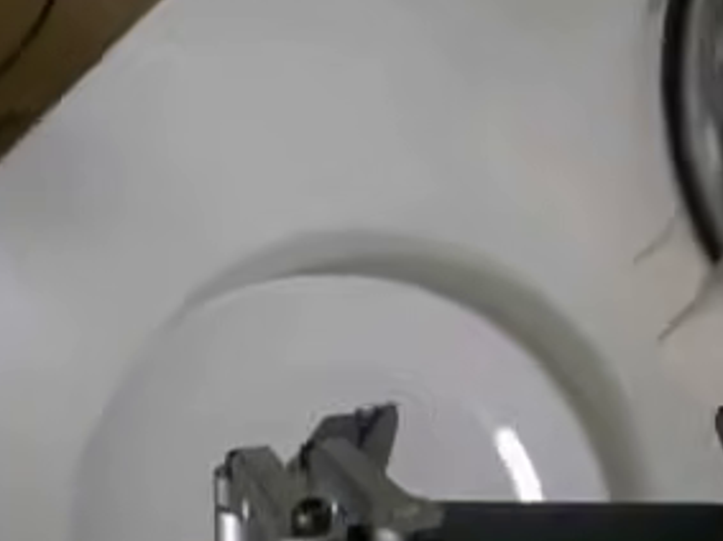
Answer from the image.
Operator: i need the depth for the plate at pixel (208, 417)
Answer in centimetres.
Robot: around 52.0 cm
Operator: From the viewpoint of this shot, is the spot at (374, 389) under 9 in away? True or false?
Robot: false
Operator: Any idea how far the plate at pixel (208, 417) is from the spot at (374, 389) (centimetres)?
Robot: around 9.9 cm
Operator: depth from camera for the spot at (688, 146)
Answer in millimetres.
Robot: around 304 mm
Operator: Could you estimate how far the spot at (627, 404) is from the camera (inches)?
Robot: around 19.0 in
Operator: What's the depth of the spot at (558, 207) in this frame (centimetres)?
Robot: around 47.5 cm
